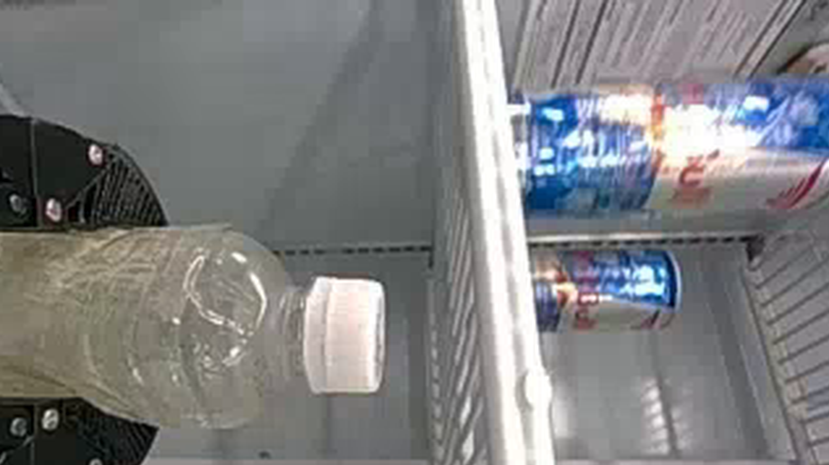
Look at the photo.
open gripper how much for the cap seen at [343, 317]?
2.0 centimeters
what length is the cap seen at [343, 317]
2.9 centimeters
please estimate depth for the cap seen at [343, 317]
14.0 centimeters
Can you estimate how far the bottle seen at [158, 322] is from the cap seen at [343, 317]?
4.4 centimeters
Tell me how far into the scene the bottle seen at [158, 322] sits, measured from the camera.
13.5 centimeters
